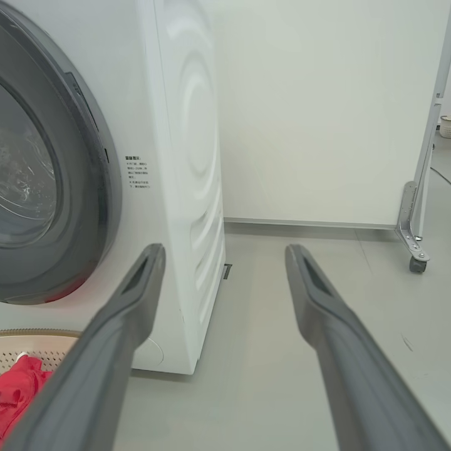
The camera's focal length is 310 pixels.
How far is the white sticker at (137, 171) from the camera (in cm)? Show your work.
True size ≈ 4.2 cm
Opposite edges: (136, 156), (139, 189)
Size in pixels = √((139 - 136)² + (189 - 156)²) = 33 px
Depth = focal length · true size / size in pixels = 310 · 4.2 / 33 = 39.5 cm
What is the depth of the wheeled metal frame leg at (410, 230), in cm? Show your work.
True size ≈ 23.2 cm
Opposite edges: (404, 191), (417, 272)
Size in pixels = √((417 - 404)² + (272 - 191)²) = 82 px
Depth = focal length · true size / size in pixels = 310 · 23.2 / 82 = 87.7 cm
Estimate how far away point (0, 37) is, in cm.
31.3
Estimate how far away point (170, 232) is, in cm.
43.9
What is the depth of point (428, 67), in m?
0.697
